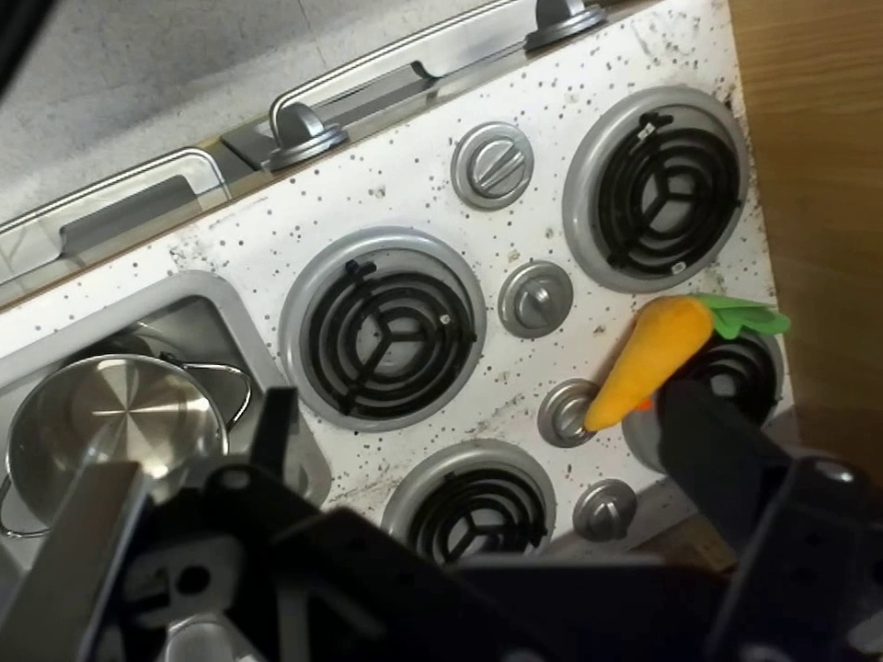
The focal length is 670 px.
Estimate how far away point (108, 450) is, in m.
0.457
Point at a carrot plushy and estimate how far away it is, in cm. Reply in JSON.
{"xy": [647, 362], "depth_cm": 47.1}
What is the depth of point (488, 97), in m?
0.425
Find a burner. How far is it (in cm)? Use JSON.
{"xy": [752, 368], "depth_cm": 49.2}
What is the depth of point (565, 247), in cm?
46.8
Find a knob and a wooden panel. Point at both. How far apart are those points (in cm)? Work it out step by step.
Knob: at (563, 412), depth ≈ 50.0 cm
Wooden panel: at (867, 231), depth ≈ 40.1 cm
Difference across the image ≈ 19.4 cm
Depth difference = 50.0 - 40.1 = 9.9 cm
Straight-line distance = √(difference across the image² + depth difference²) = √(19.4² + 9.9²) = 21.8 cm
